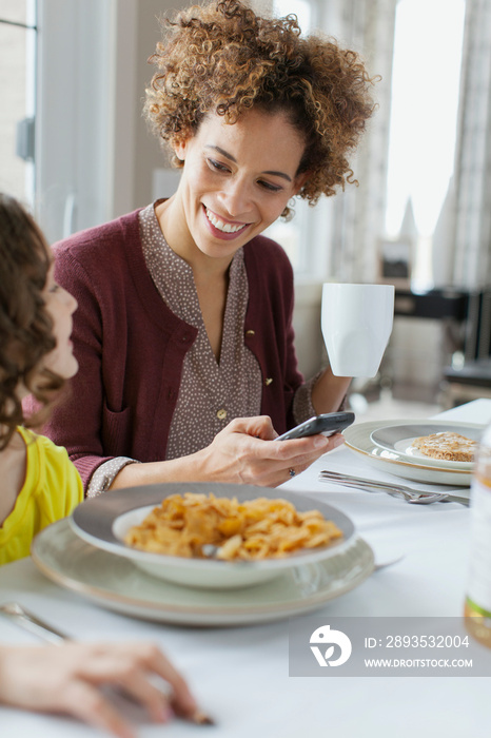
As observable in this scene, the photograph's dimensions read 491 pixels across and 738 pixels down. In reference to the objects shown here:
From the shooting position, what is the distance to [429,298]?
15.4ft

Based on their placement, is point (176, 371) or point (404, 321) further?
point (404, 321)

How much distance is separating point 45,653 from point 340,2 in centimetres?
431

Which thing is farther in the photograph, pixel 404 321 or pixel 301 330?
pixel 404 321

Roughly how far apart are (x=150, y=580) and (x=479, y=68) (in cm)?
552

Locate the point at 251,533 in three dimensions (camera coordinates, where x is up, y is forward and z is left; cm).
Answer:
(-15, 66, -1)

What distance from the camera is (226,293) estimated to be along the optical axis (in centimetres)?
163

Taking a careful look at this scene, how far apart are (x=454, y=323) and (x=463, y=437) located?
12.3 feet

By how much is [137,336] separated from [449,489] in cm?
67

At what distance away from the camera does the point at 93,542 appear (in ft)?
1.96

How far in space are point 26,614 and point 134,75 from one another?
2047 millimetres

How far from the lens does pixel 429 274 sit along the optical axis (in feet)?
18.3

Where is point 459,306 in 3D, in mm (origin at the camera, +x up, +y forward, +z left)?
(405, 4672, -1386)

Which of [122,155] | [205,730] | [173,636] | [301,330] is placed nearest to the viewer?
[205,730]

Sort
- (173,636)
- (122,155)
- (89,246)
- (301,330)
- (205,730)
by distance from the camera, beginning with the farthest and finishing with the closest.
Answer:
(301,330)
(122,155)
(89,246)
(173,636)
(205,730)

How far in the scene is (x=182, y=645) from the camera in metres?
0.57

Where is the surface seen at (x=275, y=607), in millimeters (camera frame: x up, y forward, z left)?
(-186, 564, -23)

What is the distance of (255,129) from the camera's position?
1.34 metres

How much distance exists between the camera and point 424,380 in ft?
18.0

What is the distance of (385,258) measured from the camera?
16.5ft

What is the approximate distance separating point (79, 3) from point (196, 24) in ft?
3.01

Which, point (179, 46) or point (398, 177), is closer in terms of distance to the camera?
point (179, 46)

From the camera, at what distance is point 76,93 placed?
7.35 ft
